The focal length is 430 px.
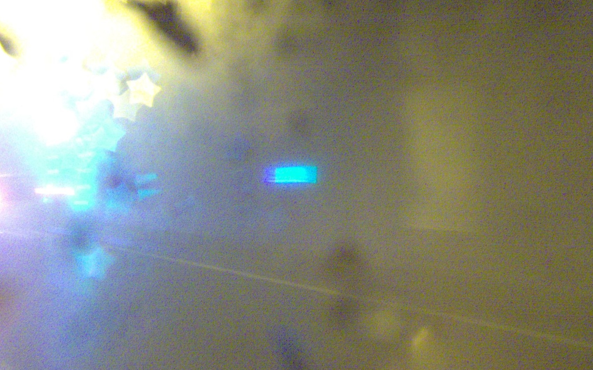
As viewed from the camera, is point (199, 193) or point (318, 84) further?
point (199, 193)

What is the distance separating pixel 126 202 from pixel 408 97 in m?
7.95

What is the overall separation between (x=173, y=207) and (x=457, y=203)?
6.57m

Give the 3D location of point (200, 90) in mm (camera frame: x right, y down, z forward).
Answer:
(-2158, -2070, 9463)

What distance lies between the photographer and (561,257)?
17.4ft

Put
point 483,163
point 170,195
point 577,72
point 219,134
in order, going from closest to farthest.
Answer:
point 577,72 < point 483,163 < point 219,134 < point 170,195

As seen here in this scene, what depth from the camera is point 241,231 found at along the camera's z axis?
863 centimetres

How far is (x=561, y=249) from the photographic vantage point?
5319 millimetres

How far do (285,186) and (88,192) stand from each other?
349cm

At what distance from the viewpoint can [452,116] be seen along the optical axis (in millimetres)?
6222

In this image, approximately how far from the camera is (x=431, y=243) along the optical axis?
6292 mm

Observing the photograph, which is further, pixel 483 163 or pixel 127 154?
pixel 127 154

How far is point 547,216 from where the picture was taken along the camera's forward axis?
5.46 meters

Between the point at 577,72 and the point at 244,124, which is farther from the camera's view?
the point at 244,124

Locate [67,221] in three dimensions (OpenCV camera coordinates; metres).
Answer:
(-3.71, 0.57, 6.79)

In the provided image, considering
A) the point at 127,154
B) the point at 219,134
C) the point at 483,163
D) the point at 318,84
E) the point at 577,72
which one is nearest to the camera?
the point at 577,72

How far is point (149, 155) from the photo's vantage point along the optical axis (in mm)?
10962

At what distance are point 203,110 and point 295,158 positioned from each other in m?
2.81

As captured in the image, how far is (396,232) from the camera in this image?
664cm

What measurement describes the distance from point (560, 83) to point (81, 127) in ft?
42.1

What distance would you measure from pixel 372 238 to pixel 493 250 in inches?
69.3

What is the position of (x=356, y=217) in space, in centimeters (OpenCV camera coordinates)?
(96, 51, 708)

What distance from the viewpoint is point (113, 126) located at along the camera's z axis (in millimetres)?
11859
